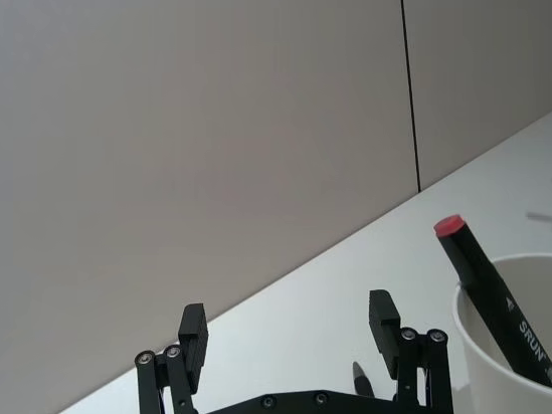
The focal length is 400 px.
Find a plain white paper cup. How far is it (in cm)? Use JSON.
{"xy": [550, 285], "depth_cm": 20.5}
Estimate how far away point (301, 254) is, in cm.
44.3
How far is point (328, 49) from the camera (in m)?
0.40
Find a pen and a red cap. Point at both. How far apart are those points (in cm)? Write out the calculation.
Pen: at (522, 348), depth ≈ 18.7 cm
Red cap: at (452, 224), depth ≈ 19.1 cm
Offset across the image ≈ 6.7 cm
Depth offset = 19.1 - 18.7 = 0.4 cm
Total distance = sqrt(offset across the image^2 + depth offset^2) = sqrt(6.7^2 + 0.4^2) = 6.7 cm
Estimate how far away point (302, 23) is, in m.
0.38
